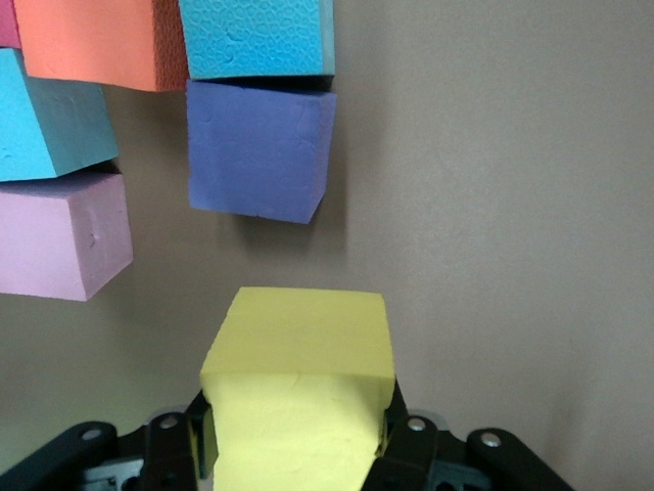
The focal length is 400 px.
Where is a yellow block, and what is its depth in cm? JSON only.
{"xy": [298, 373], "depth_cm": 12.1}
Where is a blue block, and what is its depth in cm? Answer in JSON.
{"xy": [260, 142], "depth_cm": 18.2}
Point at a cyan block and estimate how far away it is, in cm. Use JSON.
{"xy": [237, 38], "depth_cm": 16.1}
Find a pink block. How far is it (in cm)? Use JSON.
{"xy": [64, 237], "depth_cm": 21.2}
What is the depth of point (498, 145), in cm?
22.5
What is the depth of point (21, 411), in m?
0.359
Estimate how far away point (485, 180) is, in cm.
23.4
